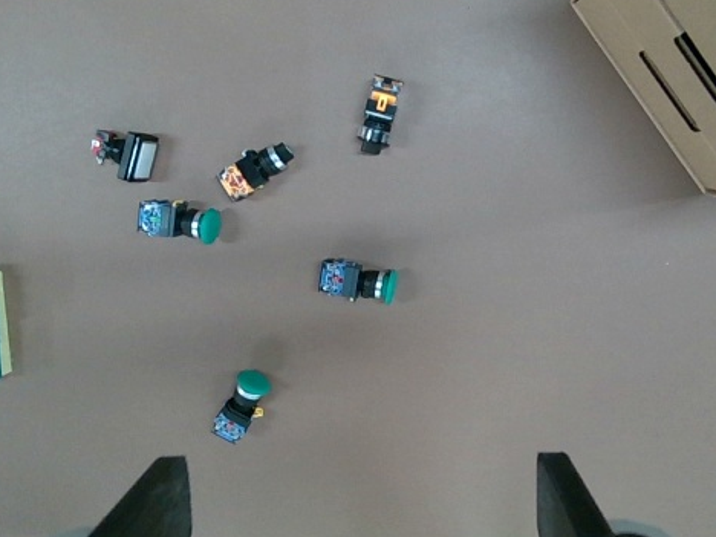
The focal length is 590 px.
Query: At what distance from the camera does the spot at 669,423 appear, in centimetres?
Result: around 64.4 cm
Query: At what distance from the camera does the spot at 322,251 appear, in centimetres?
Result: around 64.8 cm
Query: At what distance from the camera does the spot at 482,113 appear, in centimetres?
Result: around 59.9 cm
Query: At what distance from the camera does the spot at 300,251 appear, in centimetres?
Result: around 65.1 cm
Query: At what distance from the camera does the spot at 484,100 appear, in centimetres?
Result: around 59.5 cm
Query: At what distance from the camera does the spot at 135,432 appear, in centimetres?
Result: around 71.9 cm
